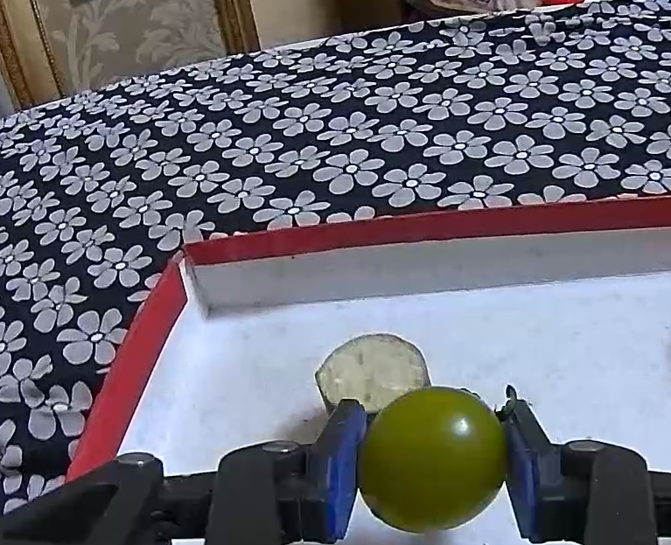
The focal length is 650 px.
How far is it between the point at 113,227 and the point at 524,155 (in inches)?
9.29

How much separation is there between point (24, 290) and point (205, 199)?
0.12 meters

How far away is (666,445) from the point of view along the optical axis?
18.6 centimetres

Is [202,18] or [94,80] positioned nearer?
[94,80]

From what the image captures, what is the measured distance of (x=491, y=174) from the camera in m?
0.33

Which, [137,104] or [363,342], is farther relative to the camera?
[137,104]

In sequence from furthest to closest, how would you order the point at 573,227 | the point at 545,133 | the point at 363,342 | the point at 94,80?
the point at 94,80 → the point at 545,133 → the point at 573,227 → the point at 363,342

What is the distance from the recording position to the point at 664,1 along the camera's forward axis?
19.80 inches

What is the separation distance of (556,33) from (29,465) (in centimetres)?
45.5

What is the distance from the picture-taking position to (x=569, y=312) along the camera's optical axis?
0.784ft

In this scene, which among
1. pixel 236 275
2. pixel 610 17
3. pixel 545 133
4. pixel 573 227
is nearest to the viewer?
pixel 573 227

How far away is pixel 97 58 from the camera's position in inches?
34.70

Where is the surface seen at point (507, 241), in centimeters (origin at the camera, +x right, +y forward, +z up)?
(6.6, 24.6, 1.2)

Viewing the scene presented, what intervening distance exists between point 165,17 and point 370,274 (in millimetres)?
826

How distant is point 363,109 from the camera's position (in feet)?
1.38

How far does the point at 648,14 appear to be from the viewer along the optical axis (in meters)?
0.48

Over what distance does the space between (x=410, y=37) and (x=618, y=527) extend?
495 millimetres

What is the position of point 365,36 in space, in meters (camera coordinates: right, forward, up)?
(0.021, 0.530, 0.199)

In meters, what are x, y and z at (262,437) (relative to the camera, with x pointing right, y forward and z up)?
(-0.026, 0.224, -0.058)

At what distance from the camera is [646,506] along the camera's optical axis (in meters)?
0.08

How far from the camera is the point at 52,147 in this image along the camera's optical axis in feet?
1.55

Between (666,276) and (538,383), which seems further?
(666,276)

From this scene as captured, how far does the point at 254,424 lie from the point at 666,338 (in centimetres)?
15.3
